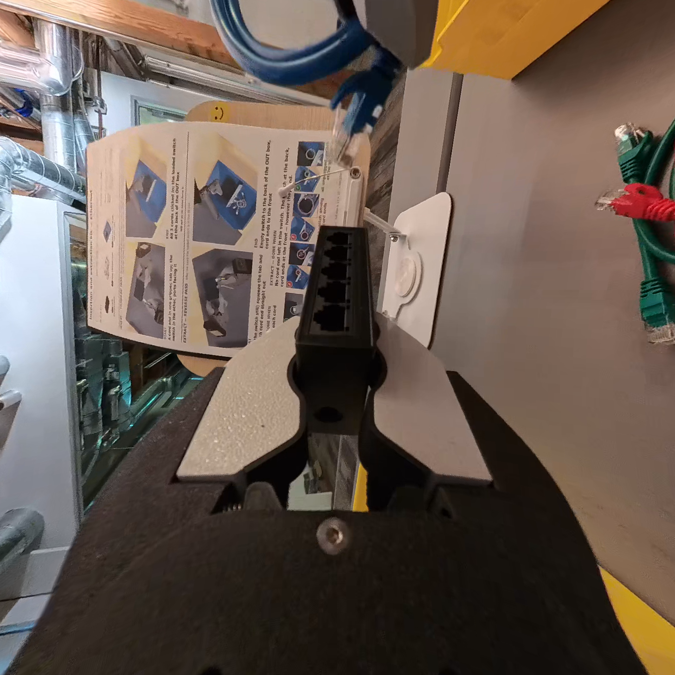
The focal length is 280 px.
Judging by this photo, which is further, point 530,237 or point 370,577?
point 530,237

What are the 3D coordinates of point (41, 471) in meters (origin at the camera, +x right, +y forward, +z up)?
(-2.467, 2.359, -1.114)

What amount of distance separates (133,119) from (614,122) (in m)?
4.483

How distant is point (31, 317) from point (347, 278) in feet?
10.233

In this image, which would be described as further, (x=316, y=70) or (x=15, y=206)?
(x=15, y=206)

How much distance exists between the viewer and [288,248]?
35.0cm

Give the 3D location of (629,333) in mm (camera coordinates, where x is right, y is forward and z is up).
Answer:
(193, 187, 2)

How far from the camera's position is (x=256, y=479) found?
6.5 centimetres

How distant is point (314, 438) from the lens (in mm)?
4518

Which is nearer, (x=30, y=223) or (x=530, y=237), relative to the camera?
(x=530, y=237)

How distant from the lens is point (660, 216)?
152mm

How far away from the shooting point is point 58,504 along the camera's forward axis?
7.993 feet

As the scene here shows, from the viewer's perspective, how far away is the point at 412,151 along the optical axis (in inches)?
18.94

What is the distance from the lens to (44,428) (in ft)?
7.592

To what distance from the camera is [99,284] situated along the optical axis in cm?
44.5

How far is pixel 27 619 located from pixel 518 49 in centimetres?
410.1

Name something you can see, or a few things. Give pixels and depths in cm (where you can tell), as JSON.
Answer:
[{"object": "blue cord", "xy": [292, 62]}, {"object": "black ethernet switch", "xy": [338, 292], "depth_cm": 10.5}, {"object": "grey table", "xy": [529, 255], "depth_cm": 26.0}, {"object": "red cord", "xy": [643, 204]}, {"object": "green cord", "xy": [648, 259]}, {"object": "board", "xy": [204, 233], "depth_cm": 35.8}]
